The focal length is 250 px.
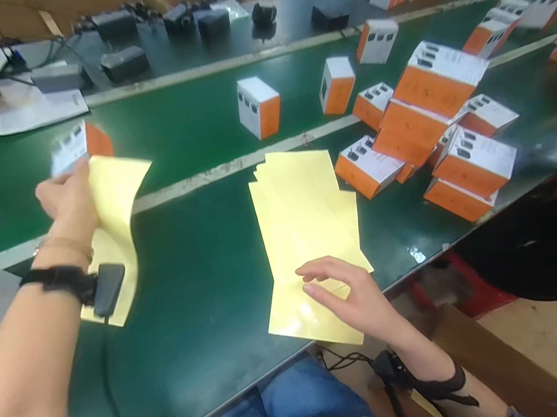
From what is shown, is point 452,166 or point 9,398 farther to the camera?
point 452,166

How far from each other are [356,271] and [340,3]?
136.0 centimetres

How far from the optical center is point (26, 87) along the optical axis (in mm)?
749

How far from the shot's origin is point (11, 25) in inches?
67.84

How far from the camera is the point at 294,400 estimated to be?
21.29 inches

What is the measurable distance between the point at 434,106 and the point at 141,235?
59.0 cm

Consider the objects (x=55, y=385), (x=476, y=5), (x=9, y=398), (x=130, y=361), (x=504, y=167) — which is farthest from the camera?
(x=476, y=5)

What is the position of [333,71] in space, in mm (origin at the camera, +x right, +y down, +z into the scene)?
(147, -366, 670)

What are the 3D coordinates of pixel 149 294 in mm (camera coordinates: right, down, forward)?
(-239, 159, 464)

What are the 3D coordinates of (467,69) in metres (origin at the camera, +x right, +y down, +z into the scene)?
(0.306, -0.226, 0.408)

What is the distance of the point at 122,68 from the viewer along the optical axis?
78.2 centimetres

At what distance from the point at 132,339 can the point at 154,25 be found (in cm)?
112.3

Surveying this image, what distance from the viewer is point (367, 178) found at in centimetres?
54.8

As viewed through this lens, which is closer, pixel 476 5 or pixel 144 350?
pixel 144 350

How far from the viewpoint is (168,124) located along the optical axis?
39.23 inches

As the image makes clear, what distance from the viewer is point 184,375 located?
0.415 meters

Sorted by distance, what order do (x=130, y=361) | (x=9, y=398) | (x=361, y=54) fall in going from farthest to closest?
(x=361, y=54), (x=130, y=361), (x=9, y=398)

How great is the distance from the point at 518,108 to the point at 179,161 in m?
1.344

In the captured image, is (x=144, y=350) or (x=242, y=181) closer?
(x=144, y=350)

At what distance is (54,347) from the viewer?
278 millimetres

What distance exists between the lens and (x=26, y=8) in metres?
1.720

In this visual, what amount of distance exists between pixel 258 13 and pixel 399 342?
1152mm

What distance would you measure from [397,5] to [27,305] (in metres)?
1.579
